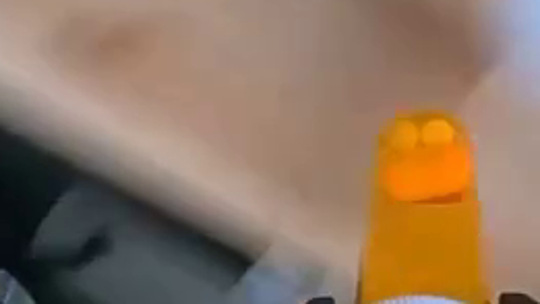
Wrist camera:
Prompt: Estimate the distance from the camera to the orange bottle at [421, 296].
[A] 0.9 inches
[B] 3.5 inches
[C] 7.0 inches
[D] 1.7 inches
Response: [B] 3.5 inches

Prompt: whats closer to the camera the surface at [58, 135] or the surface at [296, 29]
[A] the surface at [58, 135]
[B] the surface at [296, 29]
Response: [B] the surface at [296, 29]

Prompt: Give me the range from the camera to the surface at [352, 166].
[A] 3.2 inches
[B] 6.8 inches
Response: [B] 6.8 inches

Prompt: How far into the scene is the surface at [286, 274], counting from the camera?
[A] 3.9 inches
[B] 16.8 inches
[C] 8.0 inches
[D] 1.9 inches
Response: [C] 8.0 inches

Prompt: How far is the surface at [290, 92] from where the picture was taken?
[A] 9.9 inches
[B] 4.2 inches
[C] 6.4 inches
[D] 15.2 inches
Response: [C] 6.4 inches

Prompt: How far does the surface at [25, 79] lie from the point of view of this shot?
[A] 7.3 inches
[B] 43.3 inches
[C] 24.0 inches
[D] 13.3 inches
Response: [A] 7.3 inches

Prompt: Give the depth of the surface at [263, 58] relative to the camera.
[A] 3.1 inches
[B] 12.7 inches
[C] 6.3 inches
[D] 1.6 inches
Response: [C] 6.3 inches

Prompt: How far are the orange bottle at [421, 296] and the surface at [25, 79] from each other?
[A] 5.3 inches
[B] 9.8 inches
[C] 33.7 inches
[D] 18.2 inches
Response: [A] 5.3 inches

